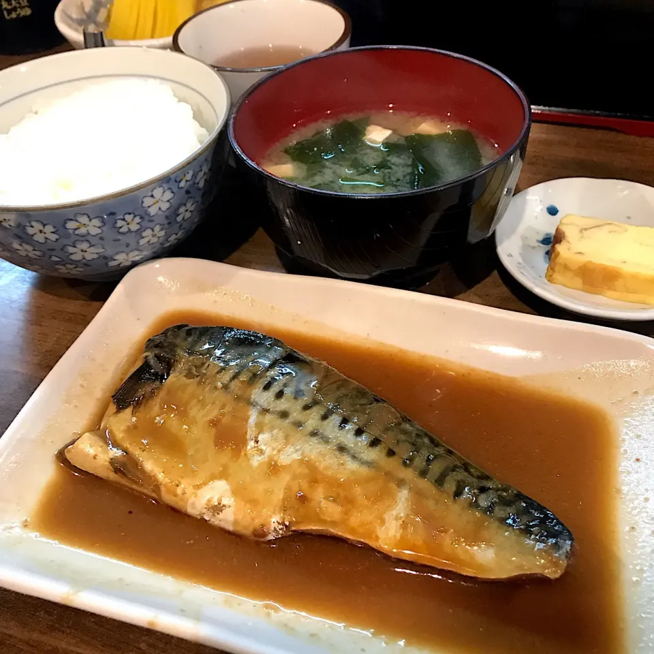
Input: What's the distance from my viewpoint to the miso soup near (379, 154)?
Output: 34.6 cm
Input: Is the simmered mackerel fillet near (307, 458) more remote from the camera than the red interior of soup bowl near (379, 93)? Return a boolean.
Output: false
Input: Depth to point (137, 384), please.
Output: 30.0 cm
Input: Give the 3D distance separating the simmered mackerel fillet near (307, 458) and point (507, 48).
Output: 25.1 cm
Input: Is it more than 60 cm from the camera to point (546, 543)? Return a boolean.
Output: false
